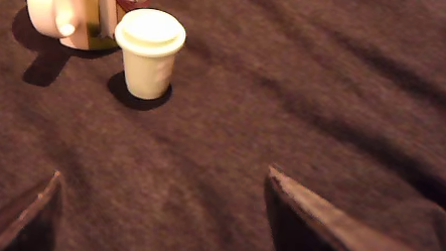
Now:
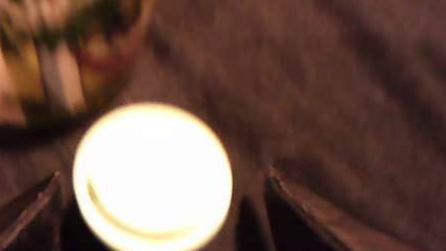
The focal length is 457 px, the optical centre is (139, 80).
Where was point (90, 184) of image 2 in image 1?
[122, 33]
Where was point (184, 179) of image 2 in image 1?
[163, 30]
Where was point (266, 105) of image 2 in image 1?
[217, 42]
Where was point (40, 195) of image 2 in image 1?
on the gripper
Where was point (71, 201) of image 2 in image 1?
[112, 76]
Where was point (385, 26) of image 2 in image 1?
[289, 10]
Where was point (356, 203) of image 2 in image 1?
[263, 78]
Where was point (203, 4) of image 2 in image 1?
[184, 2]
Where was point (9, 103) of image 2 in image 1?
[82, 27]
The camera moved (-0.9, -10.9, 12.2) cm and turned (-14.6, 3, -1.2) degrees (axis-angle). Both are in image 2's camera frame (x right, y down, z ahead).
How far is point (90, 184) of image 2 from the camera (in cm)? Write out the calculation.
Match in image 1: (122, 33)
Lens distortion: small
Without the rotation = (122, 33) rotated by (14.6, -3, 1.2) degrees = (98, -92)
Shift in y = -92 - 184 = -276 px
Pixels from centre = -92 - 80 = -172 px
Depth = (focal length · move down - pixels from centre · move ahead) / shift = (457 · (-10.9) - (-172) · 12.2) / (-276) = (-4981.3 - (-2098.4)) / (-276) = -2882.9 / (-276) = 10.4 cm
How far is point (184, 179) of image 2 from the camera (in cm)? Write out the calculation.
Match in image 1: (163, 30)
Lens distortion: small
Without the rotation = (163, 30) rotated by (14.6, -3, 1.2) degrees = (142, -94)
Shift in y = -94 - 179 = -273 px
Pixels from centre = -94 - 80 = -174 px
Depth = (focal length · move down - pixels from centre · move ahead) / shift = (457 · (-10.9) - (-174) · 12.2) / (-273) = (-4981.3 - (-2122.8)) / (-273) = -2858.5 / (-273) = 10.5 cm
